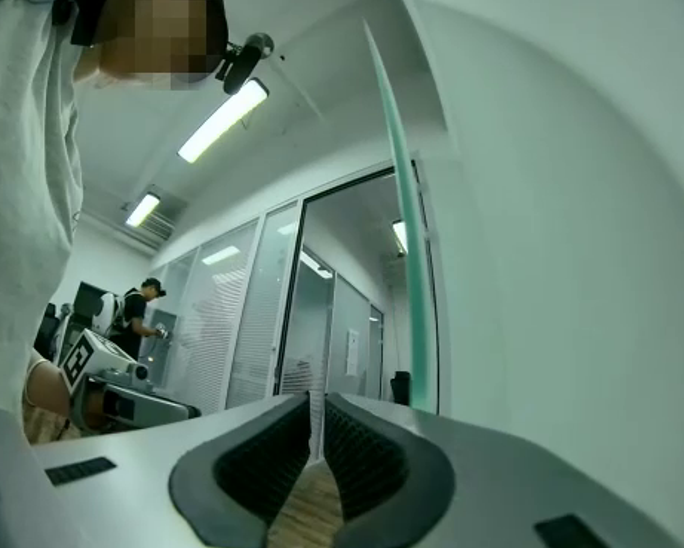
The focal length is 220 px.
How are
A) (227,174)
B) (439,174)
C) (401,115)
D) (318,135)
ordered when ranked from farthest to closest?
1. (227,174)
2. (318,135)
3. (401,115)
4. (439,174)

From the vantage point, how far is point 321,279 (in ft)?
8.22

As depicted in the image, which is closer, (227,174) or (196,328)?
(196,328)

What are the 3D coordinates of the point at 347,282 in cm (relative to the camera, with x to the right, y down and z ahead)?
(8.3, 12.1, 303.1)

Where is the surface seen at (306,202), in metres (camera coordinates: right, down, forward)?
(-0.267, -0.551, 1.666)

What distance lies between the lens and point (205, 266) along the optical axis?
2.18 metres

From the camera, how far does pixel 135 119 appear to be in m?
1.84

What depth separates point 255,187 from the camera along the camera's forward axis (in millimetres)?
2200

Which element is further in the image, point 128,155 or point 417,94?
point 128,155

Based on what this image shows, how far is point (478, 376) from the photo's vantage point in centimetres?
70.0

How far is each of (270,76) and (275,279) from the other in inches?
83.08

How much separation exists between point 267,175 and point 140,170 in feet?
8.29

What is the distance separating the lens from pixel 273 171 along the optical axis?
6.972 ft

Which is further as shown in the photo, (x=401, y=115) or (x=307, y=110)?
(x=307, y=110)

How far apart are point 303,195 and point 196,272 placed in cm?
161.4

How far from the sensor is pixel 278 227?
1697 millimetres

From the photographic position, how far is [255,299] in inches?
59.13

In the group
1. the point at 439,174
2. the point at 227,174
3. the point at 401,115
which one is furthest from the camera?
the point at 227,174

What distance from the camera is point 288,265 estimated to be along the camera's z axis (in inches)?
57.18

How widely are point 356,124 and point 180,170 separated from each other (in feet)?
9.23

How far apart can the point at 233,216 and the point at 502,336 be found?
2459 millimetres

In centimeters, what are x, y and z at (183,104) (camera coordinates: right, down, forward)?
(-178.8, -201.6, 186.6)

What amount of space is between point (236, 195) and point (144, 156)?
6.053 ft
